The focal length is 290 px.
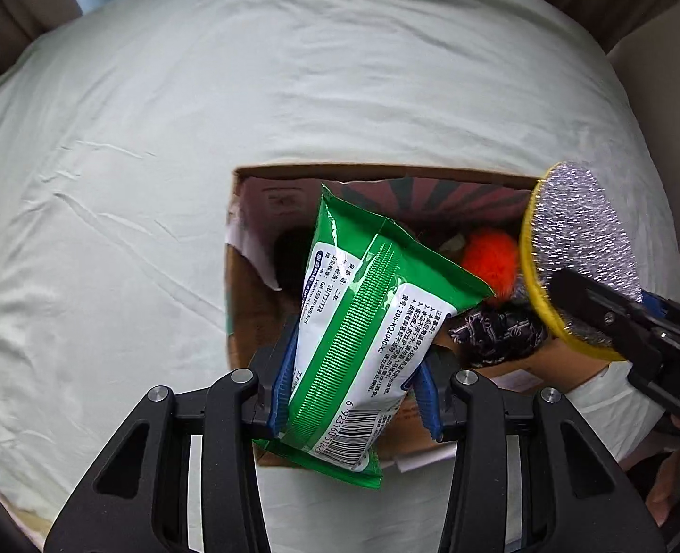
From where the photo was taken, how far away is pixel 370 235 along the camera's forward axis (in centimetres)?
9.6

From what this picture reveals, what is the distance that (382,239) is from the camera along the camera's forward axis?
0.095 metres

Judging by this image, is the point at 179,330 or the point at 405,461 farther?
the point at 179,330

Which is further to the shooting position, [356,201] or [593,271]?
[356,201]

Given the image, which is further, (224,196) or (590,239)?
(224,196)

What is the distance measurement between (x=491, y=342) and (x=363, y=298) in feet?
0.600

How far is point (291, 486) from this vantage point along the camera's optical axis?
0.720 feet

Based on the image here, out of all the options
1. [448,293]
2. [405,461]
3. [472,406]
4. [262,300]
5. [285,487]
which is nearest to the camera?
[472,406]

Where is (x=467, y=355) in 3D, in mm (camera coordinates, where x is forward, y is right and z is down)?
(239, 113, 74)

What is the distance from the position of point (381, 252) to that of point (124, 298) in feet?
0.861

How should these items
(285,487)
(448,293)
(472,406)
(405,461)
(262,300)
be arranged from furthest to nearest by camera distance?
(285,487) > (262,300) > (405,461) > (448,293) > (472,406)

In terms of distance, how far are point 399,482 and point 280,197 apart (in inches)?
10.84

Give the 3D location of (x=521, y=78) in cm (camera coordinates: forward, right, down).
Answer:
(30.7, 28.2, -30.3)

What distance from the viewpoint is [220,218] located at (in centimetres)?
24.6

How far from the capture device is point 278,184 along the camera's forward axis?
170 millimetres

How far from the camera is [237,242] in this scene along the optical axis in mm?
153

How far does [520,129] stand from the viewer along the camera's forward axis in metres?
0.292

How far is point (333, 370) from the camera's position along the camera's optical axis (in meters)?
0.086

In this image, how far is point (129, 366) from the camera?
21.8 cm

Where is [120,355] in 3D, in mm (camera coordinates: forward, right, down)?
(218, -215, 83)

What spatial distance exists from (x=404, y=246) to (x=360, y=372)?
0.143 feet

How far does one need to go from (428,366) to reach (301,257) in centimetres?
17.0

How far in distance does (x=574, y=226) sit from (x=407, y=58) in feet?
1.044
